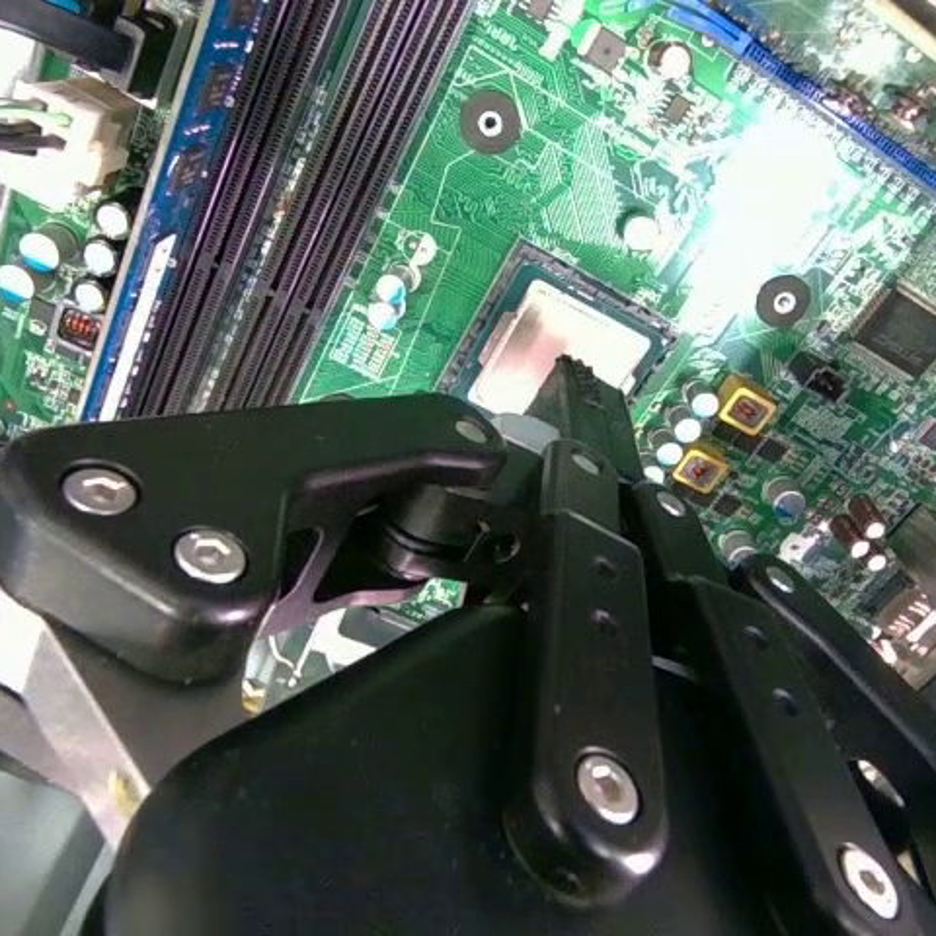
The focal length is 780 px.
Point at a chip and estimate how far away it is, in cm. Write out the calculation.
Pixel: (905, 332)
Opposite edges: (883, 361), (925, 305)
Size in pixels = √((925 − 883)² + (361 − 305)²) = 70 px
True size ≈ 1.5 cm
Depth = focal length × true size / size in pixels = 780 × 1.5 / 70 = 16.7 cm
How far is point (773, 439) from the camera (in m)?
0.19
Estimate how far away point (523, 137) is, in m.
0.15
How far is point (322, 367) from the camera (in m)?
0.18
